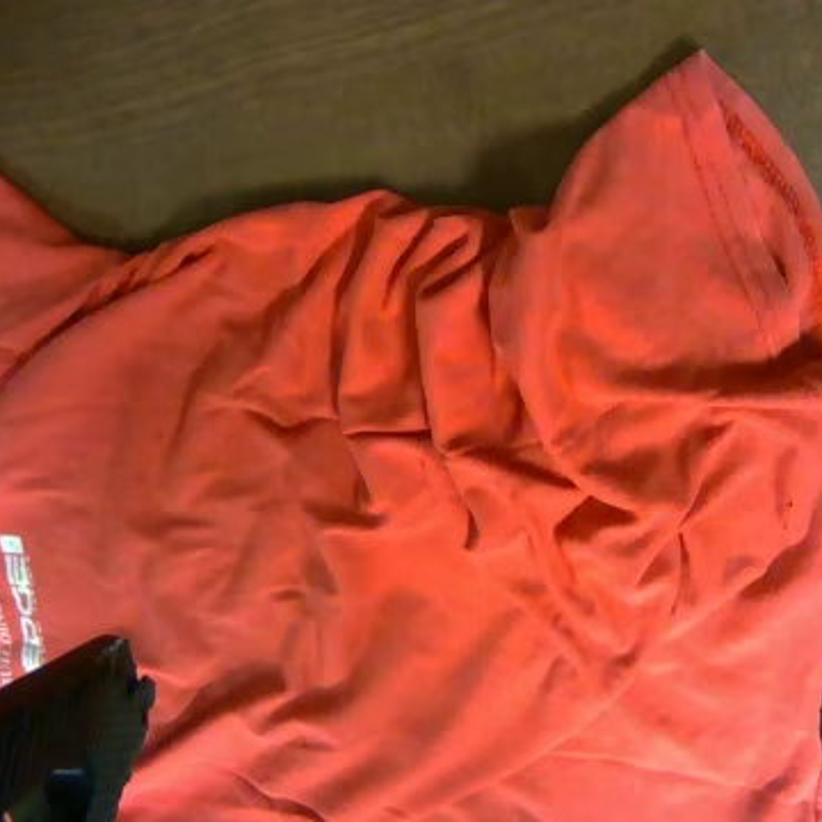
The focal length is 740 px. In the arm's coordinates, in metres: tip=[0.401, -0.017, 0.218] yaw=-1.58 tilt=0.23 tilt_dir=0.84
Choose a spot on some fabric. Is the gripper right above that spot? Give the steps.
Fabric: pixel (434, 460)
Where the gripper would land: (577, 360)
Error right in the image ≈ -0.059 m
Error up in the image ≈ -0.047 m
Image right, in the arm's axes = (cos(yaw), sin(yaw)) = (cos(-1.58), sin(-1.58)) = (-0.009, -1.000)
Image up, in the arm's axes = (-sin(yaw), cos(yaw)) = (1.000, -0.009)
Move = error right × image right + error up × image up = -0.059 × (-0.009, -1.000) + (-0.047) × (1.000, -0.009) = (-0.046, 0.059) m
New position = tip + move = (0.401, -0.017) + (-0.046, 0.059) = (0.355, 0.042) m
Distance to move = √((-0.046)² + 0.059²) = 0.075 m
Lined up (within 0.02 m)? 0.075 ≥ 0.02, so no
